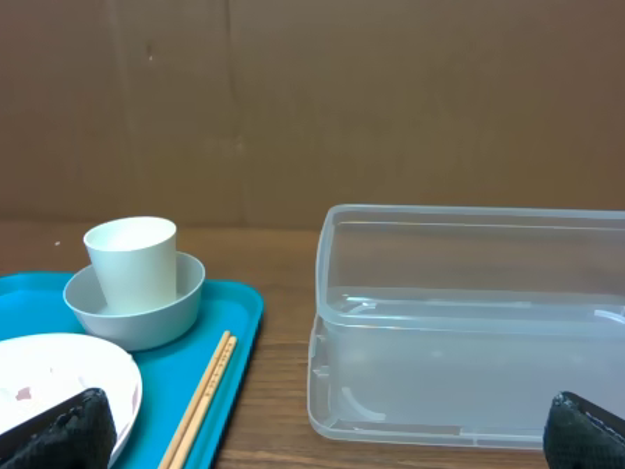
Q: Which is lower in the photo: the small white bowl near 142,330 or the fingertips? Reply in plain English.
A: The fingertips are lower in the photo.
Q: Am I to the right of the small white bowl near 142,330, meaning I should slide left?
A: yes
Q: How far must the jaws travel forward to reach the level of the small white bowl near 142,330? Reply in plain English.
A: Around 23.4 centimetres to go.
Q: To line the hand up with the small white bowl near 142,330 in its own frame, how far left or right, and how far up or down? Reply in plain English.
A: The gripper should go 15.1 centimetres left and 14.1 centimetres down.
